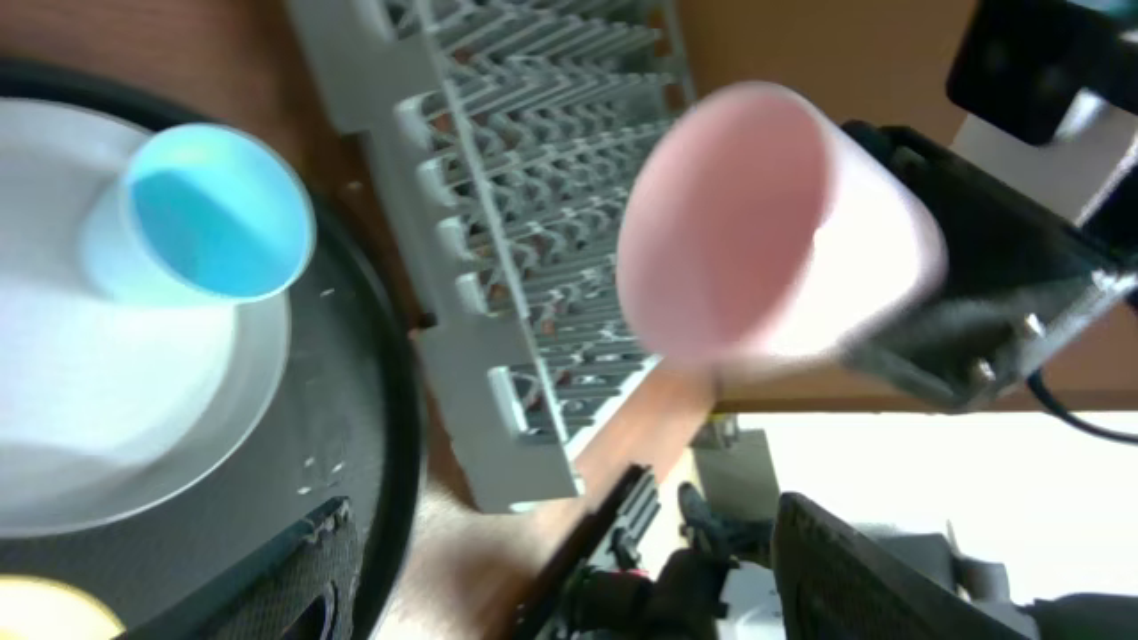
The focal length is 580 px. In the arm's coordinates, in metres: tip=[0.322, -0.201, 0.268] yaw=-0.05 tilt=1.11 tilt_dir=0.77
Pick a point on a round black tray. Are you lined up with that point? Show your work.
Round black tray: at (345, 411)
Going straight down, the gripper lands at: (54, 486)
Error right in the image ~ 0.143 m
Error up in the image ~ 0.046 m
Image right, in the arm's axes = (cos(yaw), sin(yaw)) = (cos(-0.05), sin(-0.05)) = (0.999, -0.050)
Image up, in the arm's axes = (-sin(yaw), cos(yaw)) = (0.050, 0.999)
Move = error right * image right + error up * image up = 0.143 * (0.999, -0.050) + 0.046 * (0.050, 0.999) = (0.145, 0.039) m
Target = tip + move = (0.322, -0.201) + (0.145, 0.039) = (0.467, -0.162) m
Distance to move = sqrt(0.145**2 + 0.039**2) = 0.150 m
Lined up (within 0.02 m)? 0.150 >= 0.02, so no
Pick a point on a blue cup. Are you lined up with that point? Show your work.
Blue cup: at (200, 230)
Going straight down, the gripper lands at: (54, 486)
Error right in the image ~ 0.032 m
Error up in the image ~ 0.130 m
Image right, in the arm's axes = (cos(yaw), sin(yaw)) = (cos(-0.05), sin(-0.05)) = (0.999, -0.050)
Image up, in the arm's axes = (-sin(yaw), cos(yaw)) = (0.050, 0.999)
Move = error right * image right + error up * image up = 0.032 * (0.999, -0.050) + 0.130 * (0.050, 0.999) = (0.038, 0.128) m
Target = tip + move = (0.322, -0.201) + (0.038, 0.128) = (0.360, -0.073) m
Distance to move = sqrt(0.038**2 + 0.128**2) = 0.134 m
Lined up (within 0.02 m)? 0.134 >= 0.02, so no
